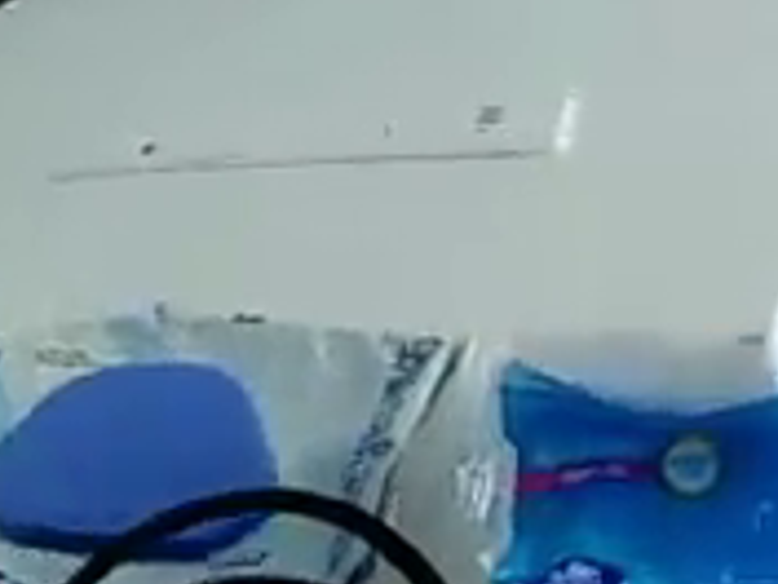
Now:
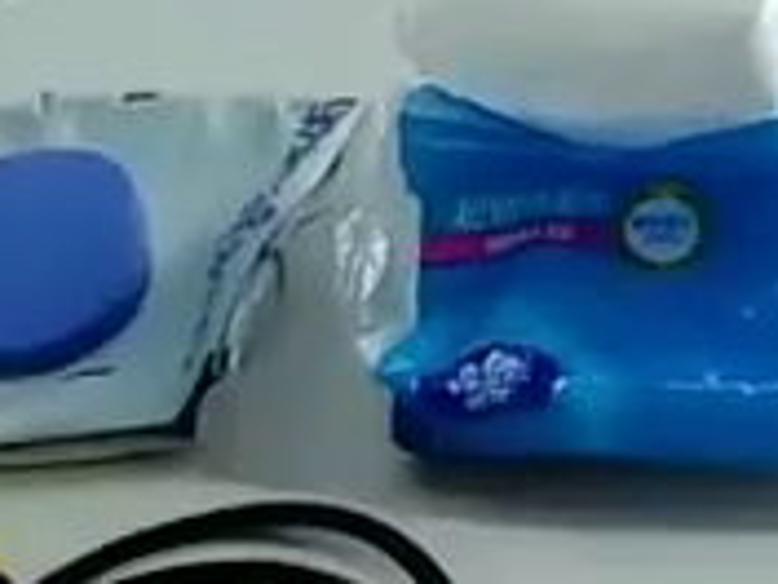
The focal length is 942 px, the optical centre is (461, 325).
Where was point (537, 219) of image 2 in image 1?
[598, 460]
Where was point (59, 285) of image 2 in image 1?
[193, 481]
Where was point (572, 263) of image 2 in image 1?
[625, 493]
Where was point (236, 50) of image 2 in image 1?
[313, 266]
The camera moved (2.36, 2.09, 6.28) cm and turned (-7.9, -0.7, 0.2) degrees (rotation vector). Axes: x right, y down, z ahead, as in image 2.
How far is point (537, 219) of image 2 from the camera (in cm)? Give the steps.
Same point in image 1: (598, 460)
Lens distortion: small
Corrected for the turn = (598, 460) rotated by (7.9, 0.7, -0.2) degrees = (609, 329)
Disparity in y = 329 - 219 = 110 px
Pixels from centre = 329 - 325 = 4 px
Depth = (focal length × move down - pixels from centre × move ahead) / disparity = (942 × 2.09 - 4 × 6.28) / 110 = (1968.78 - 25.12) / 110 = 1943.66 / 110 = 17.7 cm
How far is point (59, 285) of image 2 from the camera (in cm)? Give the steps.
Same point in image 1: (193, 481)
Lens distortion: too large to triangulate
Depth by eye ≈ 22.4 cm
